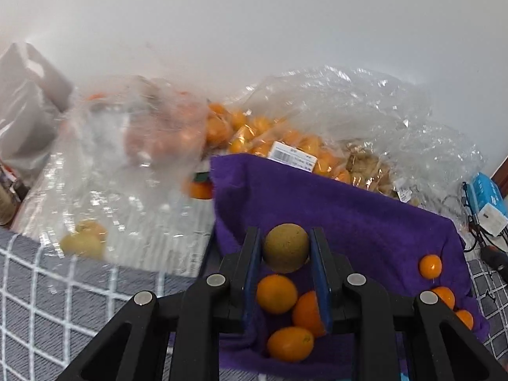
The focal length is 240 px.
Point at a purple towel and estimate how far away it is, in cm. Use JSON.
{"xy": [351, 218], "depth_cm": 28.9}
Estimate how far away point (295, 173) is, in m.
0.27
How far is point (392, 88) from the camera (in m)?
0.33
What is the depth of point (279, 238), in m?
0.11
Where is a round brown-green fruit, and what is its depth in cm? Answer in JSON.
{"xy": [285, 248], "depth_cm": 10.7}
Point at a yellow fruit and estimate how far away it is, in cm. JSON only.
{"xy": [83, 242], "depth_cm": 15.8}
